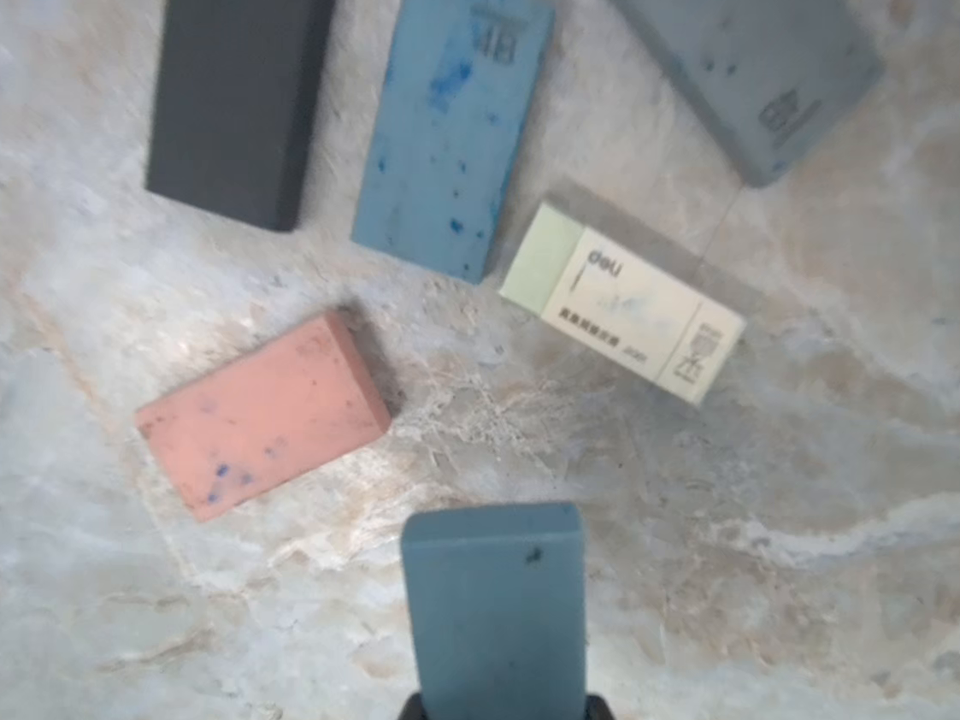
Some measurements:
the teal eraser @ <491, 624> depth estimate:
0.08m
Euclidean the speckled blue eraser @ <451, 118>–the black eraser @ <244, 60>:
0.04m
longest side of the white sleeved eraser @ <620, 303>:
0.04m
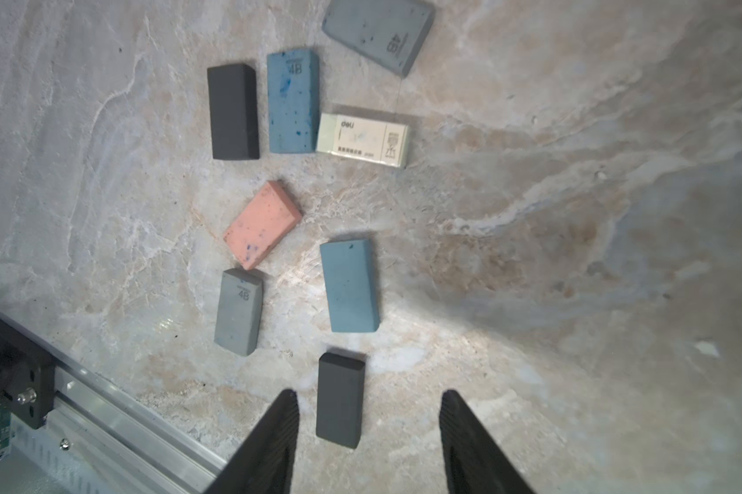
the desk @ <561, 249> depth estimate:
0.13m
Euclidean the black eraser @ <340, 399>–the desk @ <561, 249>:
0.13m
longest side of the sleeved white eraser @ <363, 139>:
0.04m
